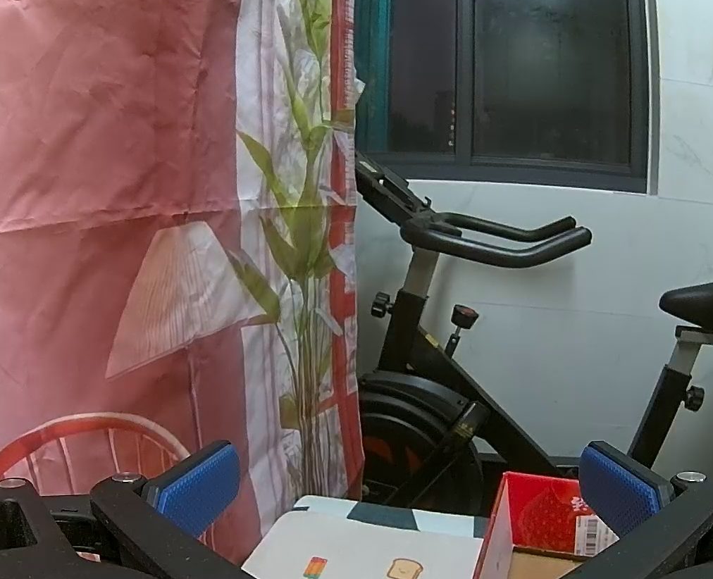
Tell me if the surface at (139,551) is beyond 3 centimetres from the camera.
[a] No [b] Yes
b
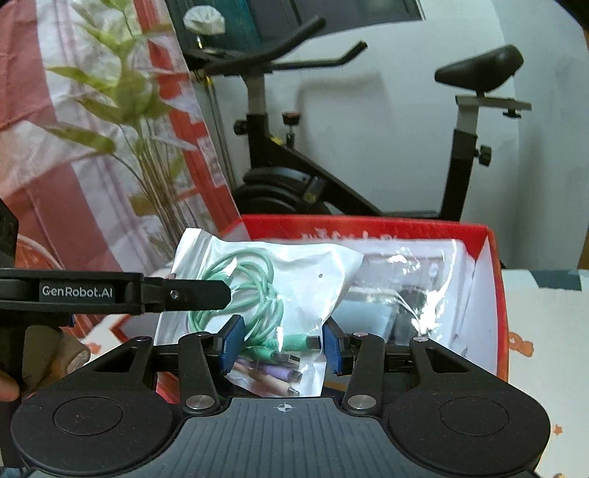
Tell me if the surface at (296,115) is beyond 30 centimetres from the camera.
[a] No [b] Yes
b
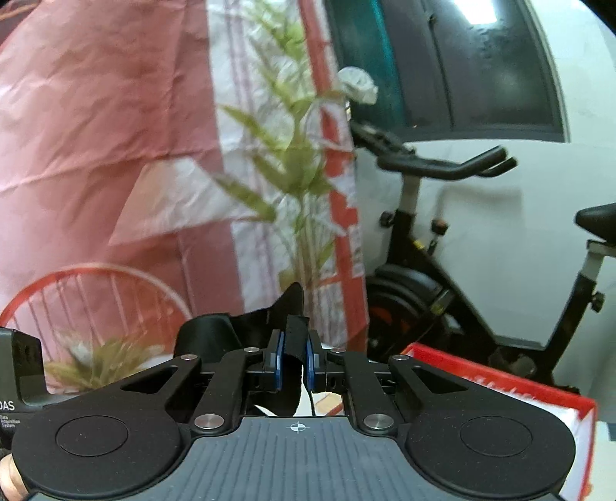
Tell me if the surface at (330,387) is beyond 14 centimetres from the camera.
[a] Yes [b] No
b
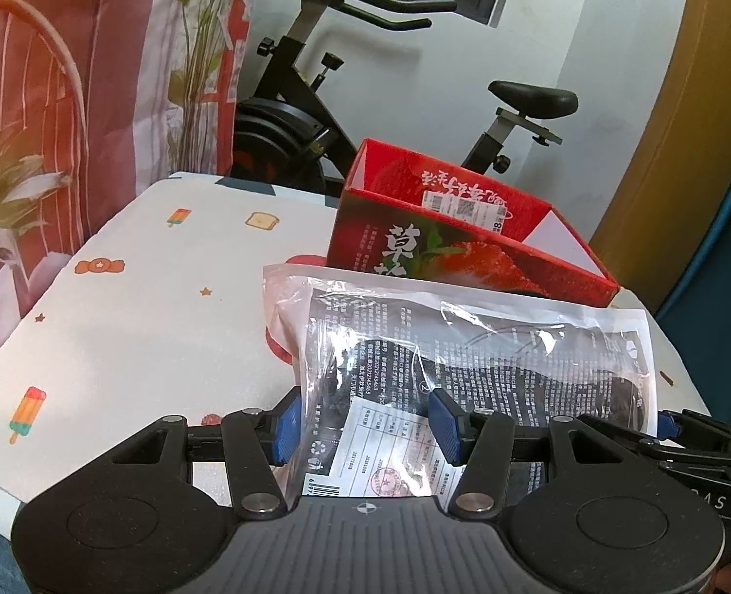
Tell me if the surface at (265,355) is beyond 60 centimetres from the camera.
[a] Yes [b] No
b
